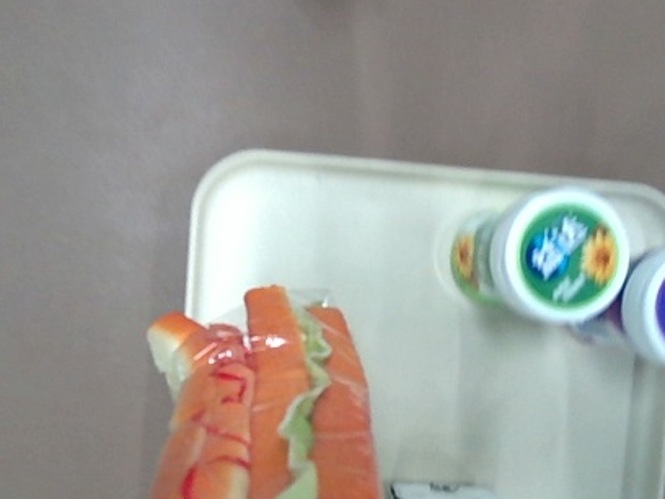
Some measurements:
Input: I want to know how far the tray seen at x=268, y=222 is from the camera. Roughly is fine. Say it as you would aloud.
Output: thirty-three centimetres
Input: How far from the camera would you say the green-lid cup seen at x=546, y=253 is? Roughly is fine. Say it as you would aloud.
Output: twenty-six centimetres
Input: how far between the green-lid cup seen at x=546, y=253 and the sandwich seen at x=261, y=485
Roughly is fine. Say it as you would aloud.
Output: eighteen centimetres
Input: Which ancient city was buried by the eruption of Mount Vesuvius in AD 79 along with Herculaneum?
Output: Pompeii
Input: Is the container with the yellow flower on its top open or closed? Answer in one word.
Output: Closed
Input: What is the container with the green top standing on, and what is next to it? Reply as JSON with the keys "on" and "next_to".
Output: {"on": "white tray", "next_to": "container with a purple top"}
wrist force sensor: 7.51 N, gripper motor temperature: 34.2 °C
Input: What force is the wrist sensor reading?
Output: 7.51 N
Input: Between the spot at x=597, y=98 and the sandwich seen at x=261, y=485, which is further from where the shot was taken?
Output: the spot at x=597, y=98
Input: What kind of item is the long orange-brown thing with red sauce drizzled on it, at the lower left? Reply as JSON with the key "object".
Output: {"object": "bread roll or hot dog"}
